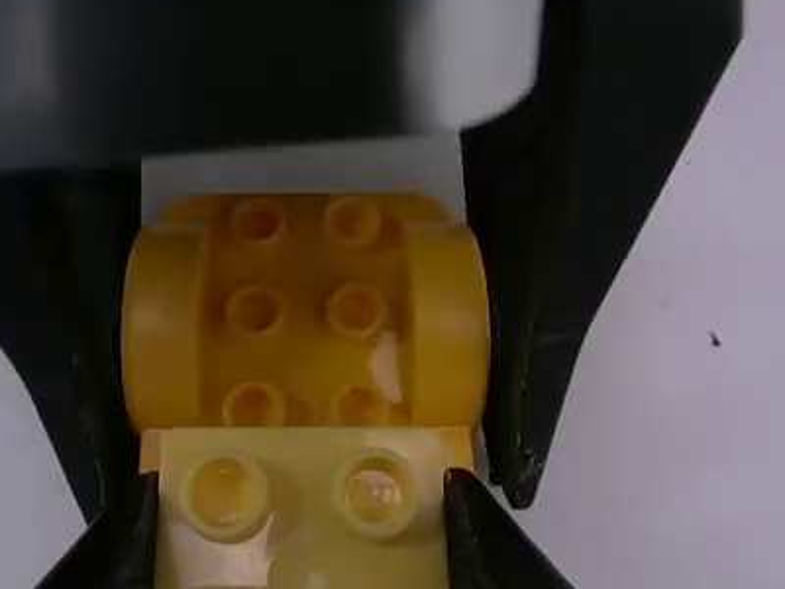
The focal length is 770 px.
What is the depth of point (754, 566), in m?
0.130
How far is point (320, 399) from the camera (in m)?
0.113
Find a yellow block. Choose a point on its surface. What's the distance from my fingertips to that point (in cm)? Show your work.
Where the fingertips would meet: pixel (306, 519), depth: about 9.5 cm
Yellow block: pixel (301, 572), depth: about 8.1 cm
Ahead = object depth - fingertip depth = 8.1 - 9.5 = -1.4 cm
Right of the fingertips: about -0.1 cm
Down from the fingertips: about 0.1 cm
Straight-line distance = sqrt(ahead^2 + right^2 + down^2) = sqrt((-1.4)^2 + (-0.1)^2 + 0.1^2) = 1.4 cm
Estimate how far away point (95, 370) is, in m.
0.110
